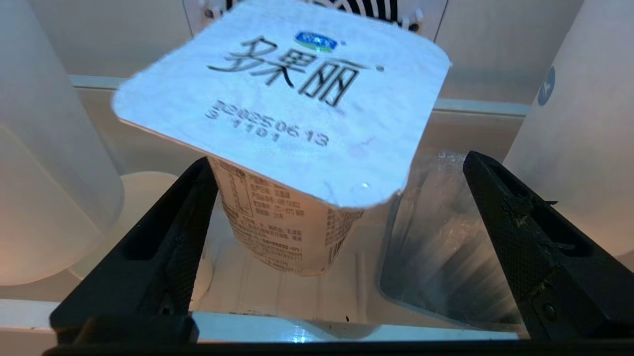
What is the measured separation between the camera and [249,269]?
269 mm

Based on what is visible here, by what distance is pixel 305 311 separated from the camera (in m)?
0.250

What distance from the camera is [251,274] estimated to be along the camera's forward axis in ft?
0.874

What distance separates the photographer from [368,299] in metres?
0.261

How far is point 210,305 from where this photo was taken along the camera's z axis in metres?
0.251

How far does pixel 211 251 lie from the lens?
278 mm
